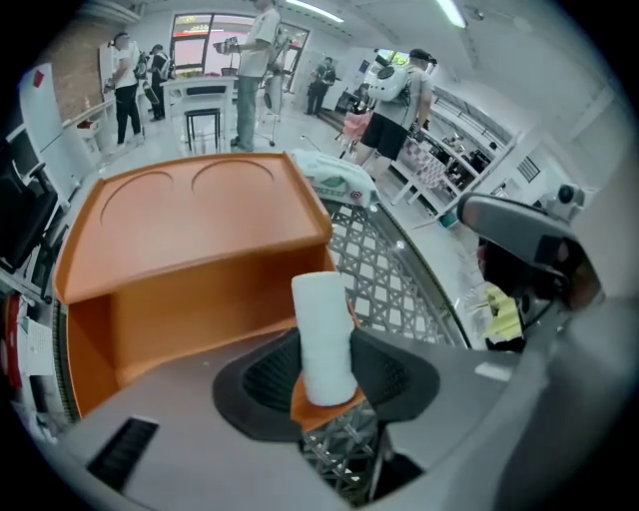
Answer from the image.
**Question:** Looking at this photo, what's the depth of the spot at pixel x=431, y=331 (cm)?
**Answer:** That's 21.8 cm.

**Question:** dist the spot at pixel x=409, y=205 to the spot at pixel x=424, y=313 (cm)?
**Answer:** It comes to 231.9 cm.

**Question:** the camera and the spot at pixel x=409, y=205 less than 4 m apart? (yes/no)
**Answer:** Yes.

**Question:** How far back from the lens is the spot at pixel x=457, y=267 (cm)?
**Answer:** Maybe 171.7 cm.

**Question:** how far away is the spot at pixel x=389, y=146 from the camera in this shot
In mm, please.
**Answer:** That's 1317 mm.

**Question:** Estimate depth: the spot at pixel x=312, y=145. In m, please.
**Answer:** The depth is 2.033 m.

